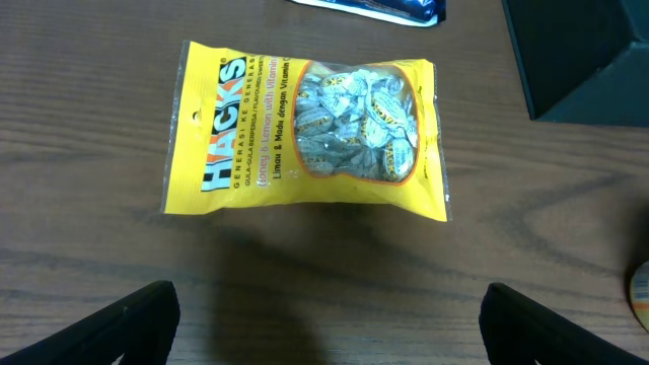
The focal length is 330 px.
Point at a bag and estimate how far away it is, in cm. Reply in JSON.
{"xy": [298, 131], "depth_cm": 18.6}
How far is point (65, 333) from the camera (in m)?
0.063
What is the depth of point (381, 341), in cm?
18.4
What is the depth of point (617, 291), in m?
0.205
